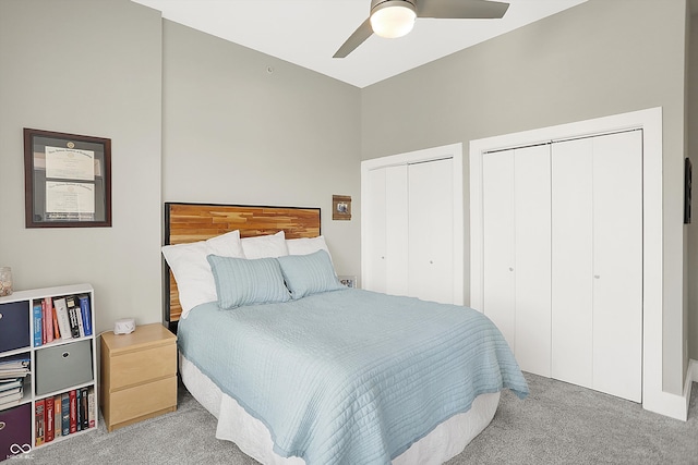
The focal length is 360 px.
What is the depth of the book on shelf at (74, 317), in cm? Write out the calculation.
Endpoints: (71, 295), (78, 337)
Physical size ≈ 25.8 cm
Size in pixels = √((78 - 71)² + (337 - 295)²) = 43 px
Distance from the camera = focal length · physical size / size in pixels = 360 · 25.8 / 43 = 216.0 cm
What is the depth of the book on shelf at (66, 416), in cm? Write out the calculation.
Endpoints: (65, 393), (65, 435)
Physical size ≈ 25.0 cm
Size in pixels = 435 - 393 = 42 px
Distance from the camera = focal length · physical size / size in pixels = 360 · 25.0 / 42 = 214.3 cm
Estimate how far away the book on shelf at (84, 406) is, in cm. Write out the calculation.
Endpoints: (84, 388), (83, 430)
Physical size ≈ 25.5 cm
Size in pixels = √((84 - 83)² + (430 - 388)²) = 42 px
Distance from the camera = focal length · physical size / size in pixels = 360 · 25.5 / 42 = 218.6 cm
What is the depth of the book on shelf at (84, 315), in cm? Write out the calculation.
Endpoints: (83, 295), (89, 335)
Physical size ≈ 25.0 cm
Size in pixels = √((89 - 83)² + (335 - 295)²) = 40 px
Distance from the camera = focal length · physical size / size in pixels = 360 · 25.0 / 40 = 225.0 cm
